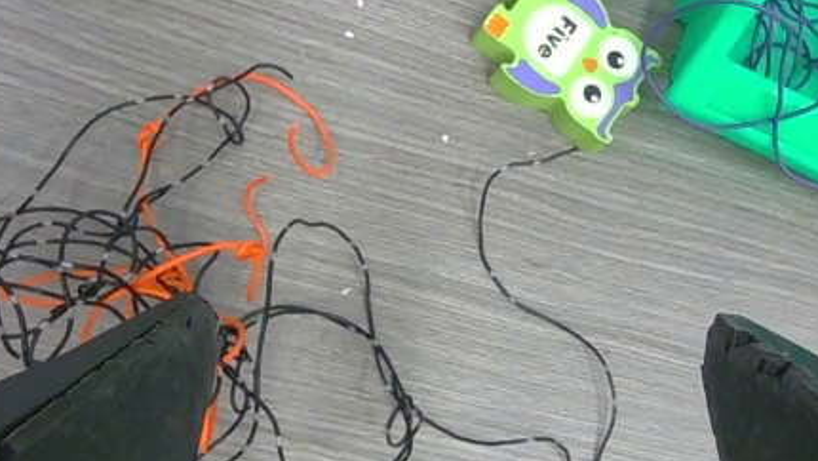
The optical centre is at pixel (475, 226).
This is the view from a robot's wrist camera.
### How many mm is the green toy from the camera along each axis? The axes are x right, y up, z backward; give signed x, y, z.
(37, 61, -330)

